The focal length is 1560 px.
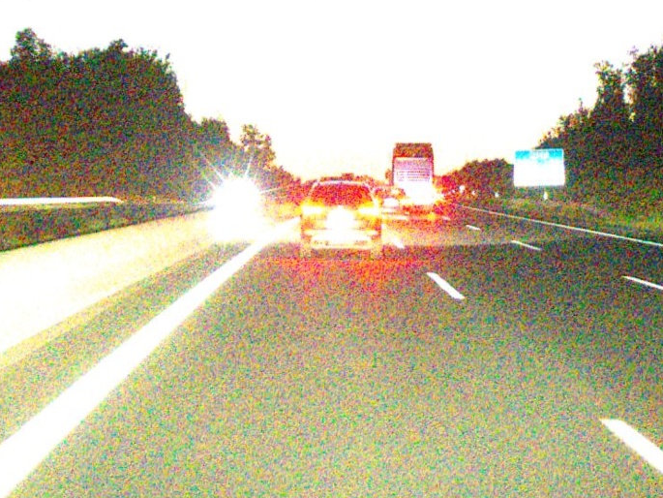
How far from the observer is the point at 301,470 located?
28.4 feet

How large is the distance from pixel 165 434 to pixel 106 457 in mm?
909

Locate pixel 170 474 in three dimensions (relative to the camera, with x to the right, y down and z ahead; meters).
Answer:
(-0.87, 1.16, 8.56)

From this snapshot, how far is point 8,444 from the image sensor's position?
9394mm

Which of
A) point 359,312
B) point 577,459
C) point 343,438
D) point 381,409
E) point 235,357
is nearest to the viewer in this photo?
point 577,459

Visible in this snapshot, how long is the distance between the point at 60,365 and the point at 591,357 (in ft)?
16.1

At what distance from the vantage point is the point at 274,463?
8.79 meters

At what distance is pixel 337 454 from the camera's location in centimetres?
910

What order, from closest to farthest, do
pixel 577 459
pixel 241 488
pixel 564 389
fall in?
pixel 241 488, pixel 577 459, pixel 564 389

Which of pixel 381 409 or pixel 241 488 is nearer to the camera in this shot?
pixel 241 488

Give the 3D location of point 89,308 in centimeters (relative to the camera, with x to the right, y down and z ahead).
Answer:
(-295, 69, 1913)

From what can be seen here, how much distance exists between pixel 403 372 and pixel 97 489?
569cm

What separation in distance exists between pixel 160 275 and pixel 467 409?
16101 mm

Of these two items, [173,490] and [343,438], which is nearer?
[173,490]

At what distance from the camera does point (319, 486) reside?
26.8 ft

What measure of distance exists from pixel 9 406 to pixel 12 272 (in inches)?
190

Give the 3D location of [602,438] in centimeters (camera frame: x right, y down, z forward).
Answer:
(170, 113, 983)

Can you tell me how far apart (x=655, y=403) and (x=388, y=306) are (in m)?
8.78

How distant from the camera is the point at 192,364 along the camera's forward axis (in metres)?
13.7

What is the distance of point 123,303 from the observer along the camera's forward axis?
2033 cm

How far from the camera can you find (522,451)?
943cm

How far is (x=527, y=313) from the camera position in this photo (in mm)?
19544
